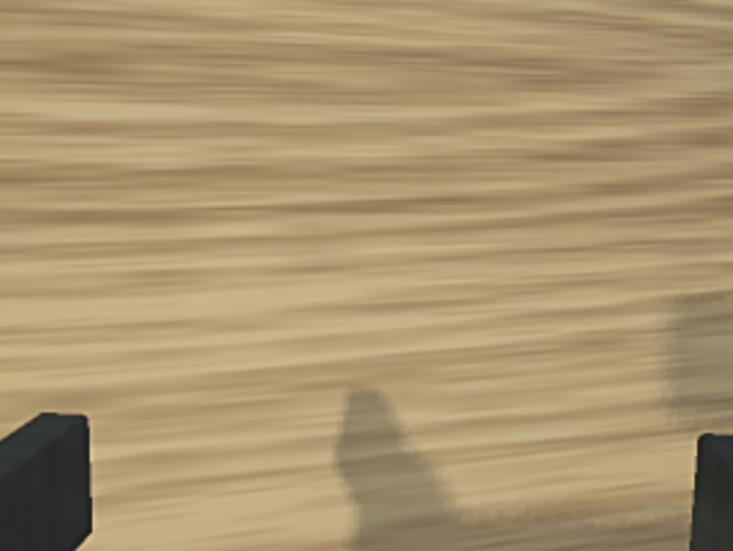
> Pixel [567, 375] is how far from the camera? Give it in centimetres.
31.8 cm
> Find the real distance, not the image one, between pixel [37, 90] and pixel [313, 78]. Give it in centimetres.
11.1 cm
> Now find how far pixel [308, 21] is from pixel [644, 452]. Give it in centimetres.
23.9 cm
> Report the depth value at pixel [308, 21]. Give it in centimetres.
36.3 cm
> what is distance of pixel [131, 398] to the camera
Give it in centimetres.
29.2 cm
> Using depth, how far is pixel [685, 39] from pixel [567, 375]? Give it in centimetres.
20.1 cm
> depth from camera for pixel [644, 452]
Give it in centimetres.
31.0 cm
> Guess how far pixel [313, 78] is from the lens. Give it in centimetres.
35.3 cm
